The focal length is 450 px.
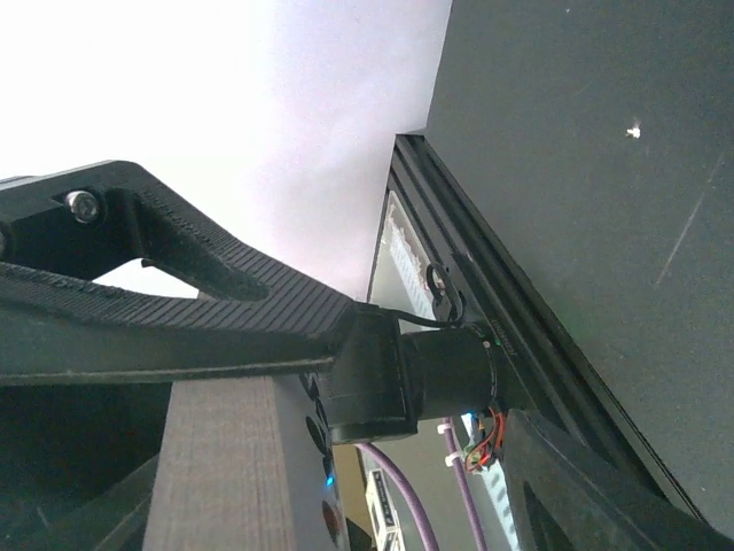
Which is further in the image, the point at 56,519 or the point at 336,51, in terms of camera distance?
the point at 336,51

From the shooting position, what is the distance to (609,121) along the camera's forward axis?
0.22 m

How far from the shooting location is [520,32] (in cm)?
29.0

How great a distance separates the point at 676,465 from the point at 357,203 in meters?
0.46

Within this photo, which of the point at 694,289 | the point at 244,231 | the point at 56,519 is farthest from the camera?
the point at 244,231

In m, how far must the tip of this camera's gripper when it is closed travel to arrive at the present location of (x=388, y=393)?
0.18

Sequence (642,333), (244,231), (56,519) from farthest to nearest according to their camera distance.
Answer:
1. (244,231)
2. (642,333)
3. (56,519)

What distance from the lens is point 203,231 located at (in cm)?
9.5

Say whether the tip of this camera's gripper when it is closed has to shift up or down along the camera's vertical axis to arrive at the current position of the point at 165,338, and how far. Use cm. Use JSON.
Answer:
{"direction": "up", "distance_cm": 2.4}

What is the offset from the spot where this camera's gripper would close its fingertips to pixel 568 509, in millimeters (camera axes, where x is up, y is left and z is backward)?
(-1, -28, 30)

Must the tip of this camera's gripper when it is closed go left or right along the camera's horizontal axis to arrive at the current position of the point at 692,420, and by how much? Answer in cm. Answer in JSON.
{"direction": "right", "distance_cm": 13.5}

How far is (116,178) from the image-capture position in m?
0.10

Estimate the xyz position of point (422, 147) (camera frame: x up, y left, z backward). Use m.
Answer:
(0.138, -0.064, -0.479)

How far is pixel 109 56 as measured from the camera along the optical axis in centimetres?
41.7

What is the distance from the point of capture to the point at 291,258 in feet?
2.05

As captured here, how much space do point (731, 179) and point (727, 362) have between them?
6.9 centimetres

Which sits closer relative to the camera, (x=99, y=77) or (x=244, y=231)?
(x=99, y=77)

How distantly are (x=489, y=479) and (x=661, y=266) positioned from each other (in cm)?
22.2

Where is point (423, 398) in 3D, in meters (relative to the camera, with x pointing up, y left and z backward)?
(-0.080, -0.040, -0.294)

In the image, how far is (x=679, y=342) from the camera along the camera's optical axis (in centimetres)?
18.9

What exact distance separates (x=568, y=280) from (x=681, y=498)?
0.378 ft

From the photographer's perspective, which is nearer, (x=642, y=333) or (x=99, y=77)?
(x=642, y=333)

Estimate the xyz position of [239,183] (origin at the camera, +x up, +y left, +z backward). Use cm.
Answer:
(11.1, 14.6, -53.0)

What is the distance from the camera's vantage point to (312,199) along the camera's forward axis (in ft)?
1.86

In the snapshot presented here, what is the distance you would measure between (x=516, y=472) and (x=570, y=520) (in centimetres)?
2.2

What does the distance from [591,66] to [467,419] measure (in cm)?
27.3

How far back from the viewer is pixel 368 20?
0.44 m
